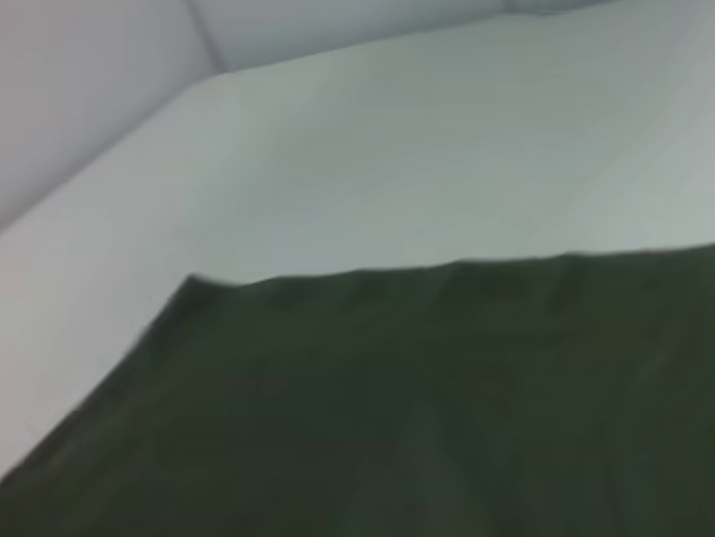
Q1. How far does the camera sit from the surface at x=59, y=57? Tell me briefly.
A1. The depth of the surface at x=59, y=57 is 1029 millimeters.

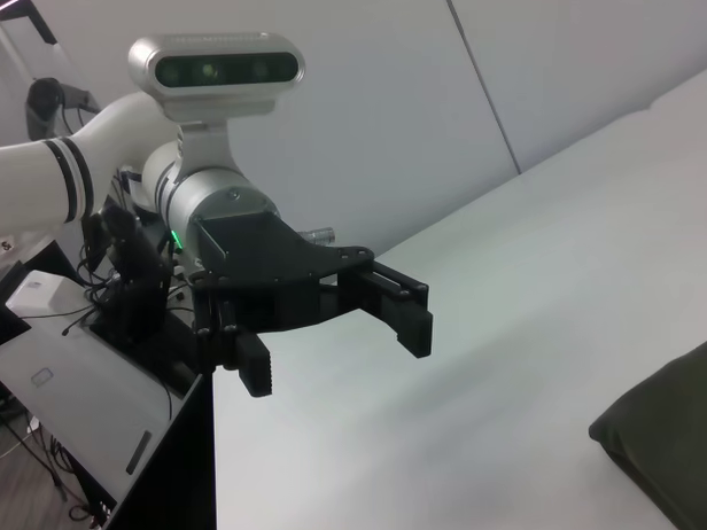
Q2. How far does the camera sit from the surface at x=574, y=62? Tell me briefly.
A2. The depth of the surface at x=574, y=62 is 826 millimeters.

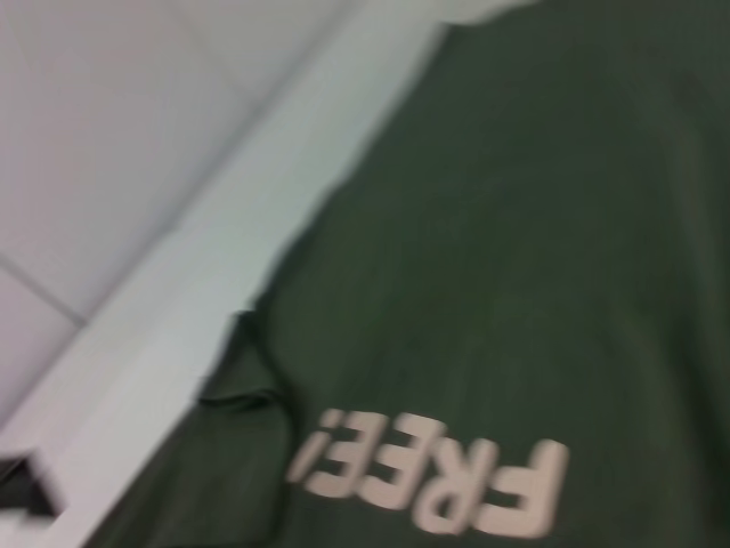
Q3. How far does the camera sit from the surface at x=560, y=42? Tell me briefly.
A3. The depth of the surface at x=560, y=42 is 596 millimeters.

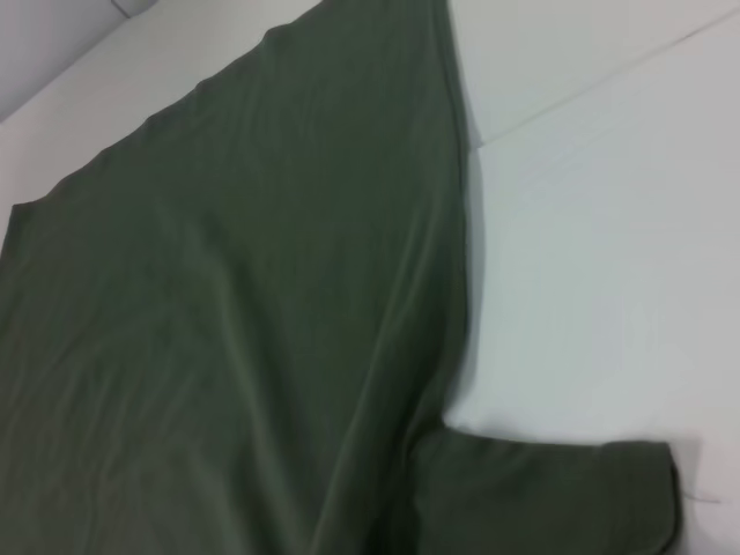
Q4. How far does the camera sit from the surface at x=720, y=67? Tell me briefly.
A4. The depth of the surface at x=720, y=67 is 296 millimeters.

